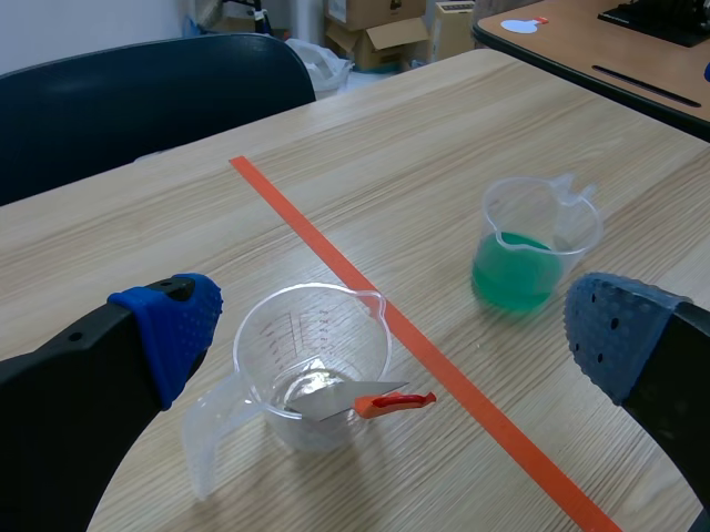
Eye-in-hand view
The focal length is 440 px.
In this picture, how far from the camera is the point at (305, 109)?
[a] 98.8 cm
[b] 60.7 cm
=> [b]
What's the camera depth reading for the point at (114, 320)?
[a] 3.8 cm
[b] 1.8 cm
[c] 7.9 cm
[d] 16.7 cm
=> [c]
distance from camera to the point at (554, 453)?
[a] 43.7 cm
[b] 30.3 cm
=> [b]
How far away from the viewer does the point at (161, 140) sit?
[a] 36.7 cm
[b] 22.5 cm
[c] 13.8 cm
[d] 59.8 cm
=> [d]
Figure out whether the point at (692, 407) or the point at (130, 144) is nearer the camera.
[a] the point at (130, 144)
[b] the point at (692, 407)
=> [b]
